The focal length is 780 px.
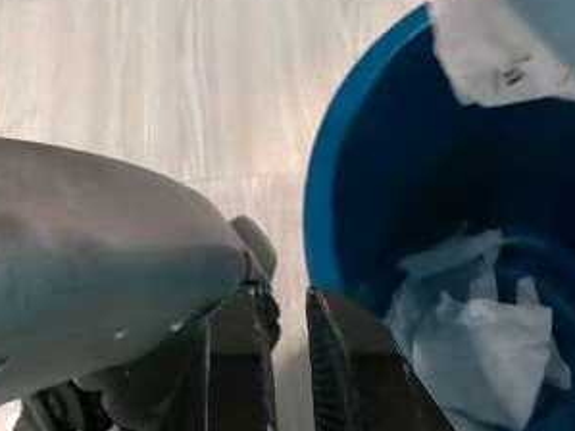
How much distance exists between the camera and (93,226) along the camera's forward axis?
22.4 centimetres

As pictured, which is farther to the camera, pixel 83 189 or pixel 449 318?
pixel 449 318

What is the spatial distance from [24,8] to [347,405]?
0.759m

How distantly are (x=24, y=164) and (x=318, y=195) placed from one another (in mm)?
146

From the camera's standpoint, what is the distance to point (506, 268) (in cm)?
62.5

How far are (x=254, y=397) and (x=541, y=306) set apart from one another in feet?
1.818

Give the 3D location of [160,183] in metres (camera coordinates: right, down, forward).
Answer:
(-0.045, -0.011, 0.273)

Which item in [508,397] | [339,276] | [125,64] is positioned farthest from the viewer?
[125,64]

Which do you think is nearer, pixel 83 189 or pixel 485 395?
pixel 83 189

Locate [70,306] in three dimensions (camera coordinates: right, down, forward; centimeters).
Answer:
(-6.0, 2.5, 21.3)

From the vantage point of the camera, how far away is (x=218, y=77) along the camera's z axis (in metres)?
0.721

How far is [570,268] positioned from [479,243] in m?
0.090

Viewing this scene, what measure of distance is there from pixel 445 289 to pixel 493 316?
4.2 centimetres

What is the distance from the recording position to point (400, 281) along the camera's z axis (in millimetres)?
591

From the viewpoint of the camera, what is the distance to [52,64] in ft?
2.387

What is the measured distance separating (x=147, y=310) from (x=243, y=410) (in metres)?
0.174

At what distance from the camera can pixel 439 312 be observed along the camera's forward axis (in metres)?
0.585

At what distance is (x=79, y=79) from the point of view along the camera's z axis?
720 mm

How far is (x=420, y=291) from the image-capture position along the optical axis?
595 mm

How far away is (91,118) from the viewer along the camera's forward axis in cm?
70.4

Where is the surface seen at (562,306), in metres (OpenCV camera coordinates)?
(0.211, 0.071, 0.623)

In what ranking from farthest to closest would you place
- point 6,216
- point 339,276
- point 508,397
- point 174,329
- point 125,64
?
point 125,64 > point 508,397 > point 339,276 > point 174,329 > point 6,216

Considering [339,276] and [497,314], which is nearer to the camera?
[339,276]
